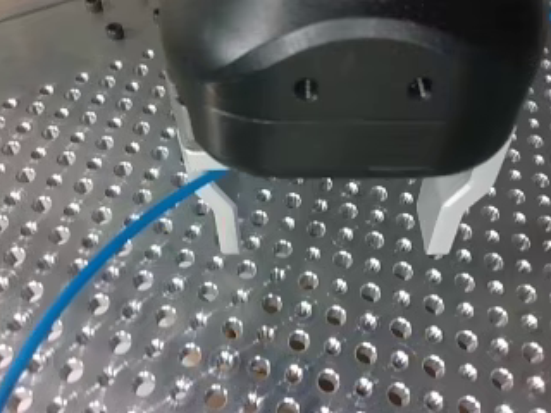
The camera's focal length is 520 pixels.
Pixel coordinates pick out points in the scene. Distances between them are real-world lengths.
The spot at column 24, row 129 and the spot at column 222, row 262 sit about 13.0 centimeters from each other.
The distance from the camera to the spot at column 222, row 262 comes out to 23.8 centimeters.
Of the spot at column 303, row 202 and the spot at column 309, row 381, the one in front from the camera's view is the spot at column 309, row 381.
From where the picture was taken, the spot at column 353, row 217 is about 25.5 centimeters away.
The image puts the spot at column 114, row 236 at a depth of 24.0 centimeters.
